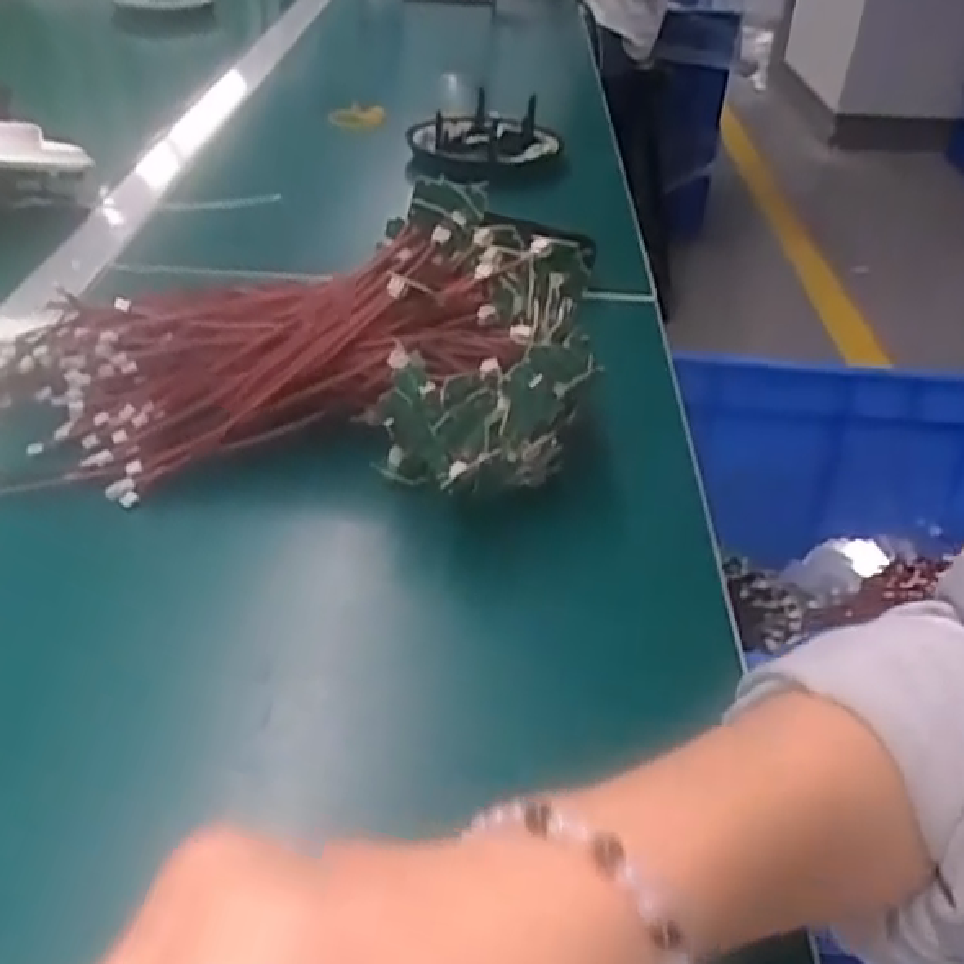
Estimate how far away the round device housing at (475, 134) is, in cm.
87.9
